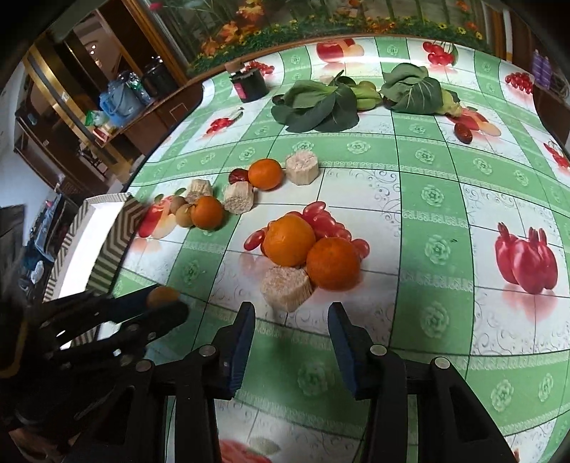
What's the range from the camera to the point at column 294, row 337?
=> The camera is 0.134 meters from the point at column 294, row 337.
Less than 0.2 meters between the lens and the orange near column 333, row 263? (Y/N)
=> Y.
